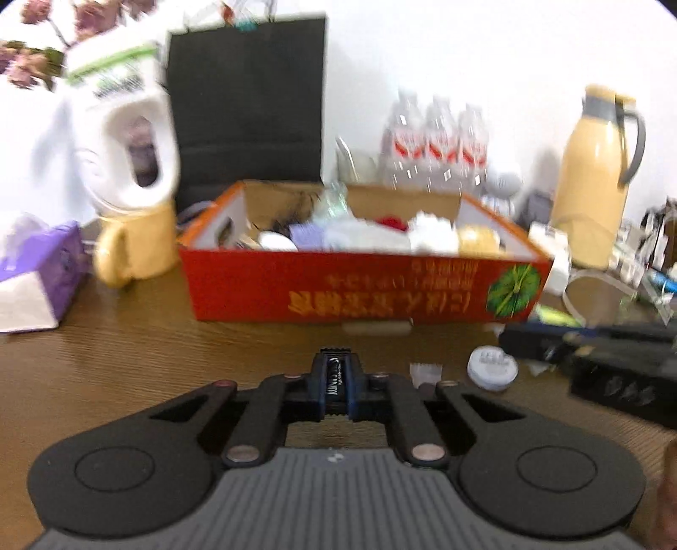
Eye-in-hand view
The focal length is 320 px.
[request] Okay, the spot at pixel column 594, row 311 versus the red cardboard box at column 364, row 291: which one's closer to the camera?
[reply] The red cardboard box at column 364, row 291
[request] Does the spot at pixel column 127, row 450 sit beyond the 2 cm mark from the camera?
[reply] Yes
[request] Out of the spot at pixel column 473, row 168 and the white round lid at column 493, row 367, which is closer in?
[reply] The white round lid at column 493, row 367
[request] Estimate the camera's range to the spot at pixel column 423, row 410.
[reply] 7.7 cm
